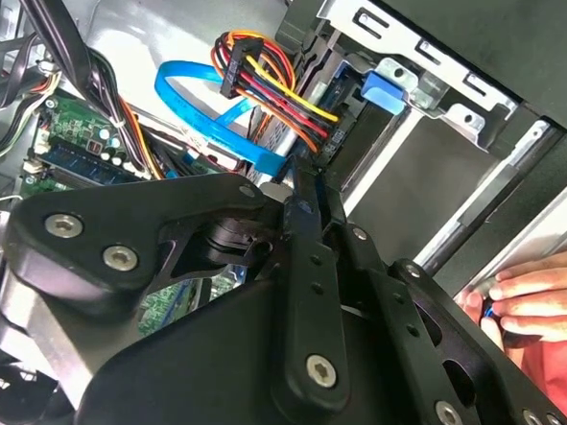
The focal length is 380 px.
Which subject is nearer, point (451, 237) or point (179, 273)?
point (179, 273)

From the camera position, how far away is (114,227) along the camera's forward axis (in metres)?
0.075

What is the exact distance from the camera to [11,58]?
0.209m

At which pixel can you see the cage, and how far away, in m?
(438,92), 0.148 m

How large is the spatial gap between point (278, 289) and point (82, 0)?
0.712 feet

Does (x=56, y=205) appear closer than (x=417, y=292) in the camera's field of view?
Yes

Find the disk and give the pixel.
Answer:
[382,86]

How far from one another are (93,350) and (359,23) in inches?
4.67

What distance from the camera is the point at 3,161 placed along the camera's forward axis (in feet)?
1.025

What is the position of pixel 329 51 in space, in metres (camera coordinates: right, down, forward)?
(0.022, -0.075, 0.176)

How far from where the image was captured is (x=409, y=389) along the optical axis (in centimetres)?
6.9

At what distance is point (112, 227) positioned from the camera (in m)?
0.074

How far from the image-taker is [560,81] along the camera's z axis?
130mm

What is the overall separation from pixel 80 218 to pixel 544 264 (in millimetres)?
432

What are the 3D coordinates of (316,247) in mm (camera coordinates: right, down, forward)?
(8, 9, 94)

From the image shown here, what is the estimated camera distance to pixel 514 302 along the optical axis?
1.213 feet

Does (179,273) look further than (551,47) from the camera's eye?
No

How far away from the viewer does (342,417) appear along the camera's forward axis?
0.064 m

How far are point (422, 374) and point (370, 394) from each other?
11mm
